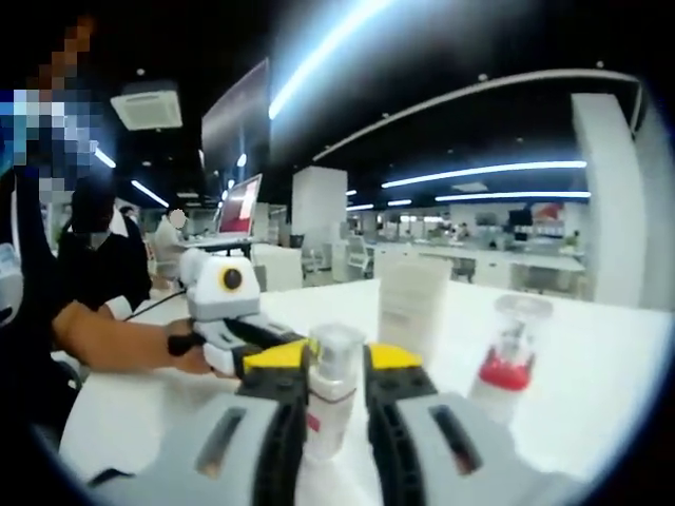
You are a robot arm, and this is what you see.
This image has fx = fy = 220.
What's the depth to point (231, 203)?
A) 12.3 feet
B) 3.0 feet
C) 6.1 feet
B

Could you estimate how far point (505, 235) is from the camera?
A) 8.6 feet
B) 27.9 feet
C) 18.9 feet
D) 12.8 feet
D

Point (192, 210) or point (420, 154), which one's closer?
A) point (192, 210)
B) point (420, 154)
B

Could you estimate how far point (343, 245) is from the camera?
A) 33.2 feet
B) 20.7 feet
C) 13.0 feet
C

